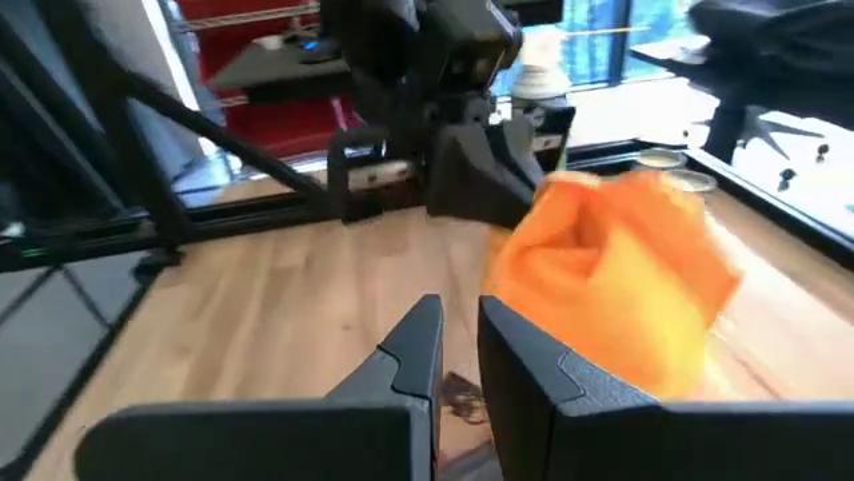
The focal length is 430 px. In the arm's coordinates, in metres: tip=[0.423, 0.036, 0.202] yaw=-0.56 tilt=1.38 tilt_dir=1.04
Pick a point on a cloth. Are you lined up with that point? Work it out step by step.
Cloth: at (611, 269)
Spot straight below the gripper: below the image
Gap right in the image ≈ 0.064 m
Gap up in the image ≈ 0.068 m
Image right, in the arm's axes = (cos(yaw), sin(yaw)) = (cos(-0.56), sin(-0.56)) = (0.847, -0.531)
Image up, in the arm's axes = (-sin(yaw), cos(yaw)) = (0.531, 0.847)
Move = gap right × image right + gap up × image up = 0.064 × (0.847, -0.531) + 0.068 × (0.531, 0.847) = (0.090, 0.024) m
New position = tip + move = (0.423, 0.036) + (0.090, 0.024) = (0.513, 0.060) m
Length of the move = √(0.090² + 0.024²) = 0.093 m
Lined up (within 0.02 m)? 0.093 ≥ 0.02, so no
